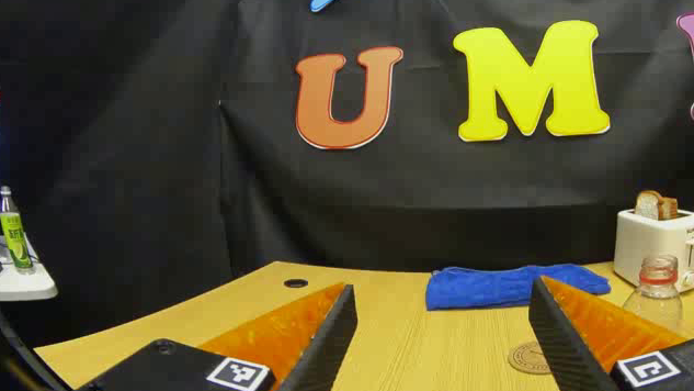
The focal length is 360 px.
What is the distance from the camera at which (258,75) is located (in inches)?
35.85

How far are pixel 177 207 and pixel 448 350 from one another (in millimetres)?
714

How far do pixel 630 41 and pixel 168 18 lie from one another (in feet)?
3.838

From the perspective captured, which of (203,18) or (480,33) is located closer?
(480,33)

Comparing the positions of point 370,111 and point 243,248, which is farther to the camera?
point 243,248

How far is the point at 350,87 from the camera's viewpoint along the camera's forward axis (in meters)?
0.819

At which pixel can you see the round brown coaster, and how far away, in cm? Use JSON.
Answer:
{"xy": [531, 356], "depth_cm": 36.0}

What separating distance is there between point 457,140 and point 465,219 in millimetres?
192

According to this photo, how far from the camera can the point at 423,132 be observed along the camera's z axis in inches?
28.78

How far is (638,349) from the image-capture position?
0.068 metres

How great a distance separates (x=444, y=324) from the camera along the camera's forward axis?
50.0 cm

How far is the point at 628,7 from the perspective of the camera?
1.542 feet

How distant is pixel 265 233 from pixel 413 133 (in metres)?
0.507

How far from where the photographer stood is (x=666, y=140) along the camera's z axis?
481mm

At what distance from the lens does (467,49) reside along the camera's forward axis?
2.209 feet

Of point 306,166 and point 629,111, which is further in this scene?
point 306,166

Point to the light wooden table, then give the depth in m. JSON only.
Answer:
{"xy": [448, 355], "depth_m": 0.410}

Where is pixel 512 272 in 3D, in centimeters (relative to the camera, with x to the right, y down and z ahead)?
(31.2, 18.5, 61.7)

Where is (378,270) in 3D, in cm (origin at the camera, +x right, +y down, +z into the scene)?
(6.7, 20.1, 80.2)
